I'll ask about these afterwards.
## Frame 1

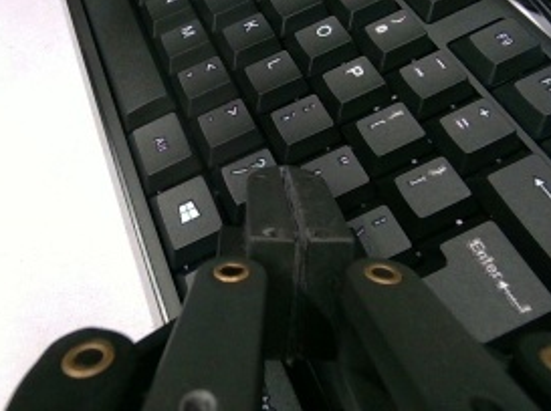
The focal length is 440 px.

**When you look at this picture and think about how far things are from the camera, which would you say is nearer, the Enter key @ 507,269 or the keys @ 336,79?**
The closer one is the Enter key.

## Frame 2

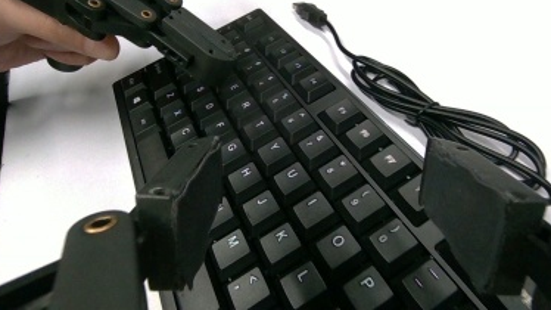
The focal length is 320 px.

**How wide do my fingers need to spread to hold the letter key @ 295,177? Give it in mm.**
Something like 15 millimeters.

